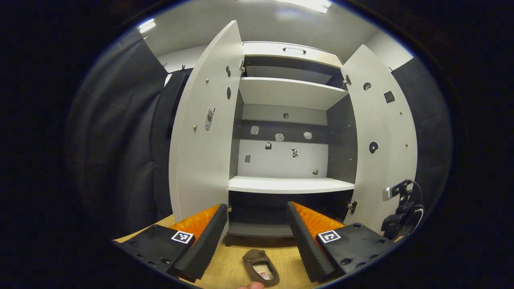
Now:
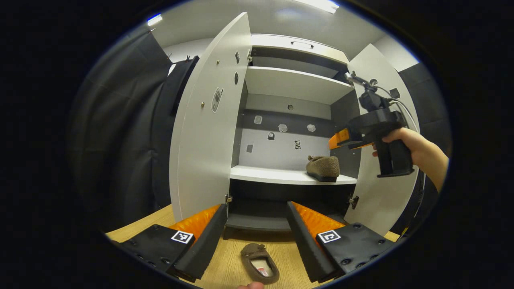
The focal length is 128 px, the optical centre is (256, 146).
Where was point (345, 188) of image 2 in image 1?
[344, 194]
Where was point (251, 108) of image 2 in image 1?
[247, 119]
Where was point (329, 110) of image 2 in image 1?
[325, 116]
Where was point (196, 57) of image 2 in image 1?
[192, 67]
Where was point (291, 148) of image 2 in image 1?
[288, 157]
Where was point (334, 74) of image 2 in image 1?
[328, 79]
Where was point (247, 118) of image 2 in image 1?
[244, 129]
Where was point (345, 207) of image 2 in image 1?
[344, 212]
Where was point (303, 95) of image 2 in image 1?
[298, 103]
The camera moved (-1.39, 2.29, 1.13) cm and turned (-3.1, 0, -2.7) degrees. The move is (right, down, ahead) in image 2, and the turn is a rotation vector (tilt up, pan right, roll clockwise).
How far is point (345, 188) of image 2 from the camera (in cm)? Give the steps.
Match in image 1: (344, 194)
Lens distortion: too large to triangulate
Estimated depth: about 43.8 cm
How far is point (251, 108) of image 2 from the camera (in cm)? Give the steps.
Match in image 1: (247, 119)
Lens distortion: too large to triangulate
Estimated depth: about 66.0 cm
